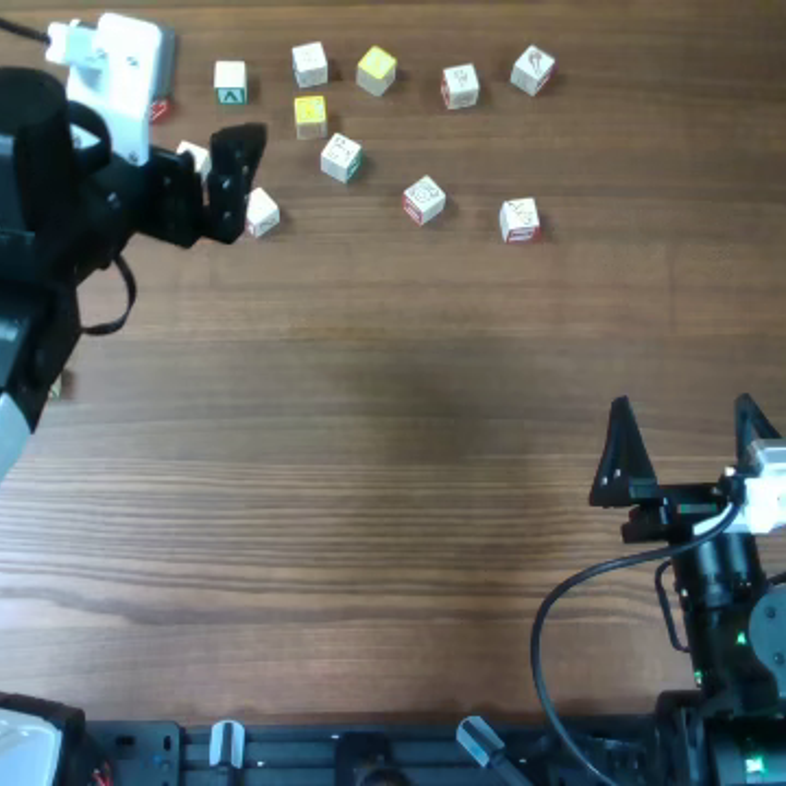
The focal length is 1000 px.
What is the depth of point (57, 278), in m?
0.517
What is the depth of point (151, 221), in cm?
61.9
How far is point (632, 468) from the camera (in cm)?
68.0
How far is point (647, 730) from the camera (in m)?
0.723
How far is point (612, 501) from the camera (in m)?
0.696
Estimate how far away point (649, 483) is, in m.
0.675
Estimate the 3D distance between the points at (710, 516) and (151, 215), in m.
0.419
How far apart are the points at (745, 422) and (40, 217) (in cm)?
53.1
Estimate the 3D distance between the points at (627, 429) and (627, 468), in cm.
3.6
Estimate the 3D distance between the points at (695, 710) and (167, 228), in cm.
45.9
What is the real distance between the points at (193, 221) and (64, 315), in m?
0.125
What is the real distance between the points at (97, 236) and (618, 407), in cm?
39.3
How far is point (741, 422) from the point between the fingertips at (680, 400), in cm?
5.1
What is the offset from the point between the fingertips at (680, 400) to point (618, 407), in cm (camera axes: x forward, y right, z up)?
-1.6, -5.0, -0.5
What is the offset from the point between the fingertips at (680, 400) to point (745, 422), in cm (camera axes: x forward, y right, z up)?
0.6, 5.1, -1.6
